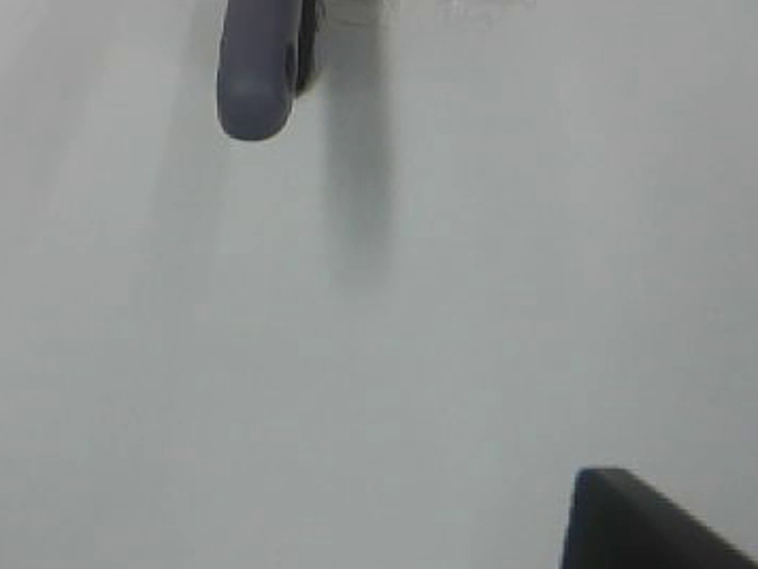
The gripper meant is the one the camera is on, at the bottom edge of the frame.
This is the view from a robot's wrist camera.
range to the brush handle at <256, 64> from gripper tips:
27.9 cm
